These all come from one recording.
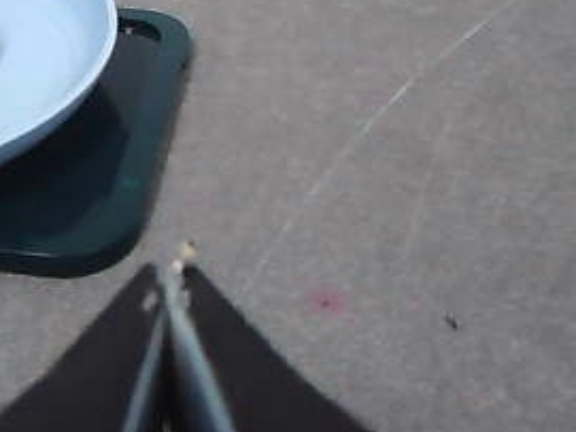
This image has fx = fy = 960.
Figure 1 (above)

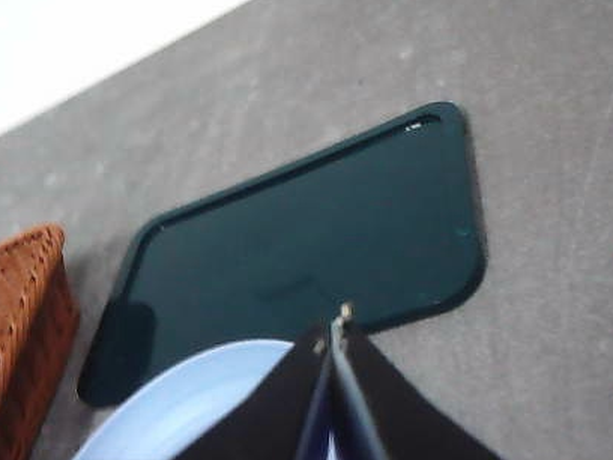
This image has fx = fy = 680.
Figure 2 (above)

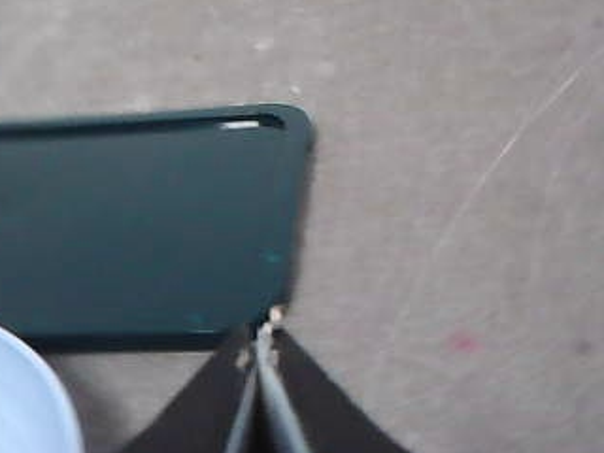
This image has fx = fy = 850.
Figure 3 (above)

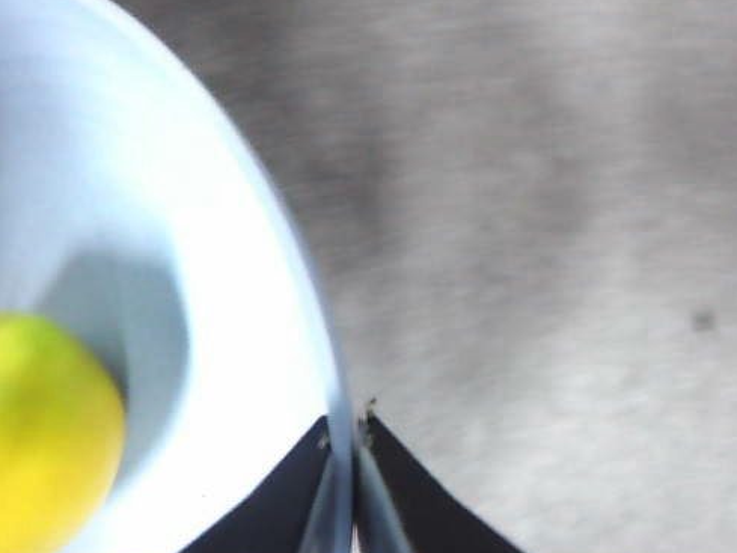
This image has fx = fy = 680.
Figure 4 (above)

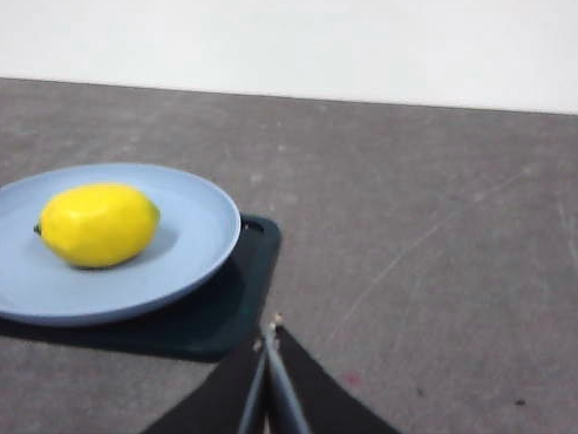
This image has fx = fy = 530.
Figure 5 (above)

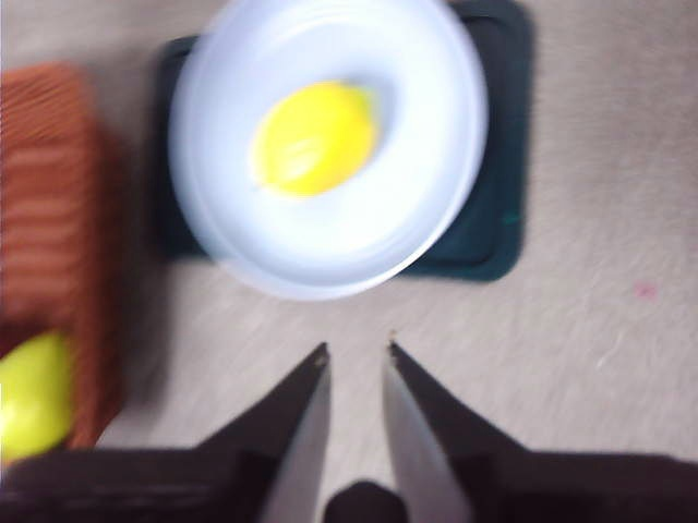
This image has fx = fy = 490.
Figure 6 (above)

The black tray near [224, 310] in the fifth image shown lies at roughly 331 mm from the camera.
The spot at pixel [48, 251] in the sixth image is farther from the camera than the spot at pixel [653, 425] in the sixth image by 152 mm.
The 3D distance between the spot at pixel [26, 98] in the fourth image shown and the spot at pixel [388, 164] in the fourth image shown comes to 99 mm.
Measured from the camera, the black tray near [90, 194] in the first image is 318 mm away.
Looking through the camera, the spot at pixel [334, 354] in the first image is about 283 mm away.
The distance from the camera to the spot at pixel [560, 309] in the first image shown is 306 mm.
